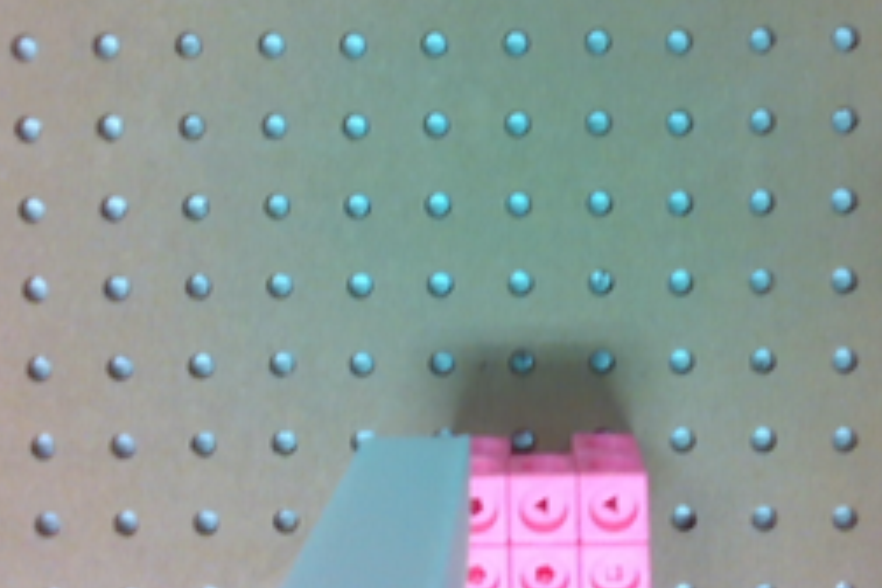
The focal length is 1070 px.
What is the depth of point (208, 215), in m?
0.336
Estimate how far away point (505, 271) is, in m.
0.336
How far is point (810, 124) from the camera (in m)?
0.333
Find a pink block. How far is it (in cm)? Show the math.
Location: (617, 586)
Edge pixels: (582, 579), (649, 579)
Apparent size = 649 - 582 = 67 px
Actual size ≈ 1.9 cm
Distance = focal length × actual size / apparent size = 1070 × 1.9 / 67 = 30.3 cm
